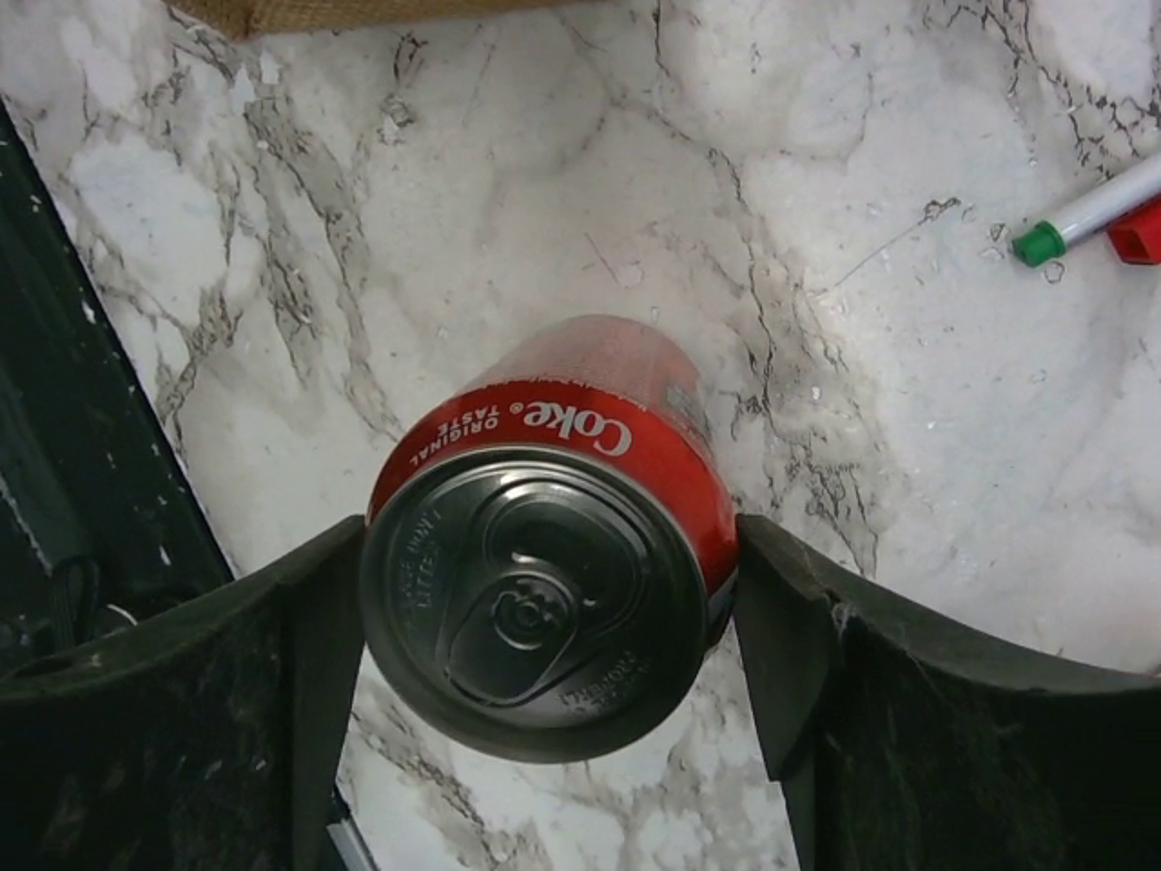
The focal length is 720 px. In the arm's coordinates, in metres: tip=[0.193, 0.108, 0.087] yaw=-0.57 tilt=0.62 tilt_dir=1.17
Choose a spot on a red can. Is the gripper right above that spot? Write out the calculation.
Red can: pixel (550, 557)
Spot straight below the gripper: (551, 526)
Offset right in the image ≈ 0.006 m
Offset up in the image ≈ 0.013 m (as if seen from straight overhead; perspective puts the point's pixel below the landing spot)
Image right, in the arm's axes = (cos(yaw), sin(yaw)) = (cos(-0.57), sin(-0.57)) = (0.842, -0.540)
Image up, in the arm's axes = (-sin(yaw), cos(yaw)) = (0.540, 0.842)
Move = offset right × image right + offset up × image up = 0.006 × (0.842, -0.540) + 0.013 × (0.540, 0.842) = (0.012, 0.008) m
New position = tip + move = (0.193, 0.108) + (0.012, 0.008) = (0.205, 0.116) m
Distance to move = √(0.012² + 0.008²) = 0.014 m
Lined up (within 0.02 m)? 0.014 < 0.02, so yes
